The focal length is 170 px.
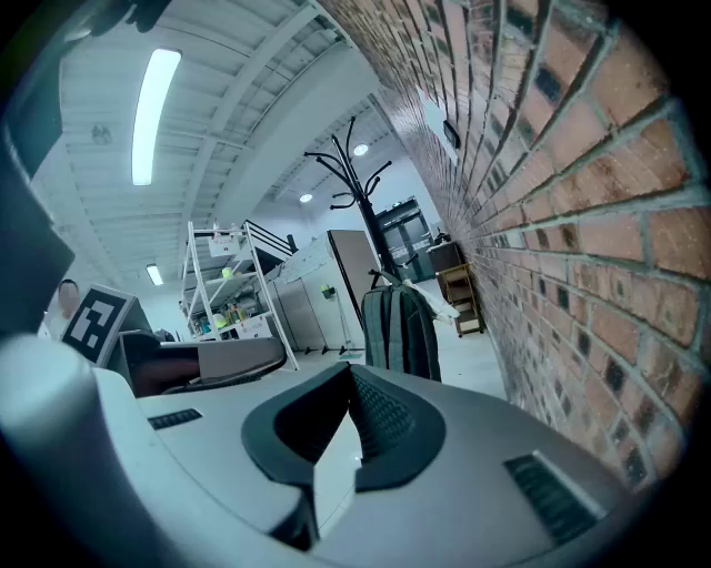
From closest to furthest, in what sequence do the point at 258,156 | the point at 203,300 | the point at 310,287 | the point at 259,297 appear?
the point at 203,300, the point at 258,156, the point at 310,287, the point at 259,297

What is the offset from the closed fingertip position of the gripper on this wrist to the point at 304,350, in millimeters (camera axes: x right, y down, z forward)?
(-999, 1284, 3017)

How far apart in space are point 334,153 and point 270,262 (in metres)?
4.271

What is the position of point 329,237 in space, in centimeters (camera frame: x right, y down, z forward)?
(-36.6, -62.3, 227.2)

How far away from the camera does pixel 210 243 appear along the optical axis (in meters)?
1.231

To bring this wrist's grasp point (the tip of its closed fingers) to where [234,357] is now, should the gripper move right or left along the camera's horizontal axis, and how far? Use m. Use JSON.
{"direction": "left", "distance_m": 0.081}

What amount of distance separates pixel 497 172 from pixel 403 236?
569.4 centimetres

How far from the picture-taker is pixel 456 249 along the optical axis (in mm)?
2245

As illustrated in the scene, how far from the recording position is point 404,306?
20.83 inches

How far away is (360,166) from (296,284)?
5.408m

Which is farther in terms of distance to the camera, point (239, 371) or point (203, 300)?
point (203, 300)

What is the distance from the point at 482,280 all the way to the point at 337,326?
1990 millimetres

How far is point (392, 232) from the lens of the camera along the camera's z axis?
230.16 inches

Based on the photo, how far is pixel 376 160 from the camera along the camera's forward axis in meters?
5.389

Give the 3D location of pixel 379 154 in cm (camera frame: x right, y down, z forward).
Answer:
(87.3, -473.8, 530.0)

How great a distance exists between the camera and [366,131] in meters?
4.304

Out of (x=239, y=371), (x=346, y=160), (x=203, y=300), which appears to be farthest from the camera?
(x=203, y=300)

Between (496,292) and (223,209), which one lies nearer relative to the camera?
(496,292)

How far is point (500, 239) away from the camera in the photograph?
1.637ft

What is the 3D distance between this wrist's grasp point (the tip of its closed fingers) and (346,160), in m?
0.822

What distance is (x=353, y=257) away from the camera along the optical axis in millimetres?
2490

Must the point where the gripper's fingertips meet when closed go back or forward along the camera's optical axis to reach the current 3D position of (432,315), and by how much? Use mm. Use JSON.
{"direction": "forward", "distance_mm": 426}

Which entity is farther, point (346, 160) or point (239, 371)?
point (346, 160)

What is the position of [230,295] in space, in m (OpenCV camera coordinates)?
(-1.691, 0.175, 1.963)

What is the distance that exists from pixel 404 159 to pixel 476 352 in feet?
20.384

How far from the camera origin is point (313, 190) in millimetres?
6412

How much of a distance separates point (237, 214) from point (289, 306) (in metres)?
1.857
